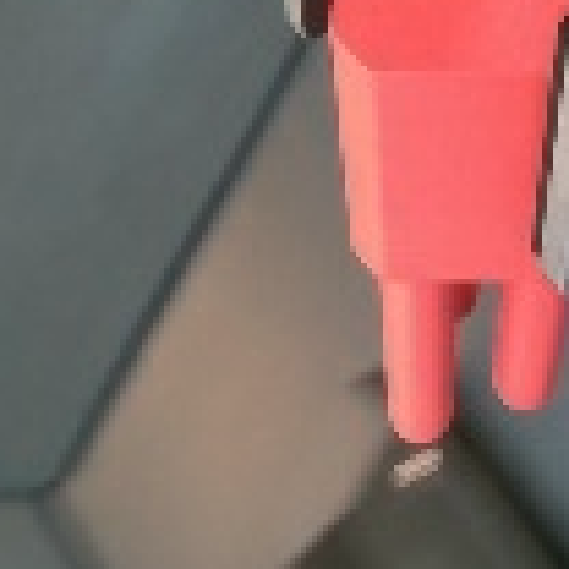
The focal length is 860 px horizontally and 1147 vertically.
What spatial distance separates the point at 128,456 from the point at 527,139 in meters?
0.45

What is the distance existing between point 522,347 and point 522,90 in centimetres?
7.1

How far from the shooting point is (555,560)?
0.36 meters

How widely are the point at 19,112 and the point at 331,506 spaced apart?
236 millimetres

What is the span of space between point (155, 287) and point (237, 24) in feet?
0.42

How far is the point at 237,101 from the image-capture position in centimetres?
49.3

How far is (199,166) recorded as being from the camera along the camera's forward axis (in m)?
0.50

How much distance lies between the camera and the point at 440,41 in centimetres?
11.7

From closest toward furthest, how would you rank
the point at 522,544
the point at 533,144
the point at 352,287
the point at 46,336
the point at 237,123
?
the point at 533,144, the point at 522,544, the point at 352,287, the point at 237,123, the point at 46,336

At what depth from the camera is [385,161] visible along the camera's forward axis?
0.420ft

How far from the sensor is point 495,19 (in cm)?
11.7

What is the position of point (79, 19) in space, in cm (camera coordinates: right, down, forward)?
(-10.8, -10.7, 47.7)

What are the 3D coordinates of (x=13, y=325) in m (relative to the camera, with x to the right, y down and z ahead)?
(-0.158, 0.018, 0.534)

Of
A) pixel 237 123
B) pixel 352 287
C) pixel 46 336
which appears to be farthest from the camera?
pixel 46 336

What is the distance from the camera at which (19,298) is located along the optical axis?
52.8 centimetres

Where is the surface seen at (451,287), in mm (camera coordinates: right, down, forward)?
(32, 0, 160)

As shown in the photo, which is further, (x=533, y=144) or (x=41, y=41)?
(x=41, y=41)

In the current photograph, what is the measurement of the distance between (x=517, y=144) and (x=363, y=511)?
34.2 centimetres

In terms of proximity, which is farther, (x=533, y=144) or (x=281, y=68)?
(x=281, y=68)

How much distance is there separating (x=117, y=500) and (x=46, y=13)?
22.2 centimetres

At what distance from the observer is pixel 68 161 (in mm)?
502

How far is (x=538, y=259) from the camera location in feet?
0.45

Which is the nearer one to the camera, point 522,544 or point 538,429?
point 522,544
